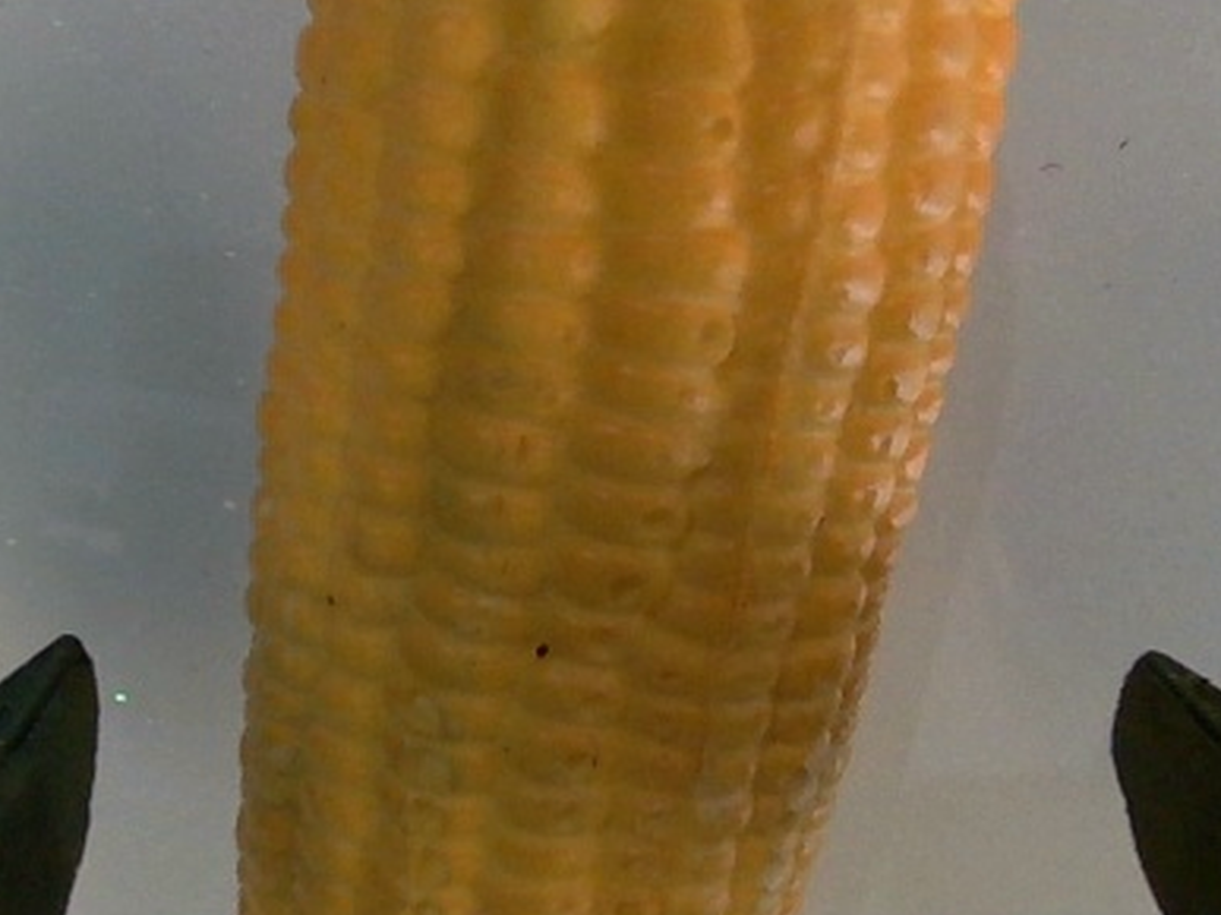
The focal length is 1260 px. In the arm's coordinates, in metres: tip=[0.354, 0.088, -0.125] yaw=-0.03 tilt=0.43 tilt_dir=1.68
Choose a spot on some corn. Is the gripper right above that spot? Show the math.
Corn: pixel (597, 462)
Going straight down, the gripper lands at: (601, 691)
Error right in the picture ~ -0.002 m
Error up in the picture ~ 0.021 m
Picture right, in the arm's axes = (cos(yaw), sin(yaw)) = (cos(-0.03), sin(-0.03)) = (1.000, -0.030)
Picture up, in the arm's axes = (-sin(yaw), cos(yaw)) = (0.030, 1.000)
Move = error right * picture right + error up * picture up = -0.002 * (1.000, -0.030) + 0.021 * (0.030, 1.000) = (-0.001, 0.021) m
Goal = tip + move = (0.354, 0.088) + (-0.001, 0.021) = (0.353, 0.109) m
Length of the move = sqrt((-0.001)**2 + 0.021**2) = 0.021 m
Lined up (within 0.02 m)? 0.021 >= 0.02, so no
